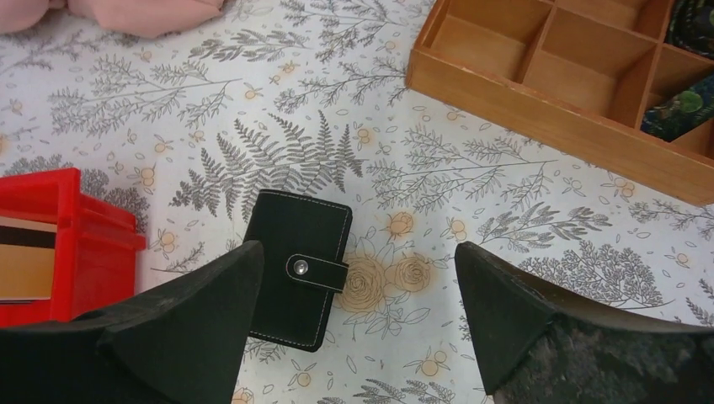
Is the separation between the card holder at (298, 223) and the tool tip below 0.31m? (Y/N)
Y
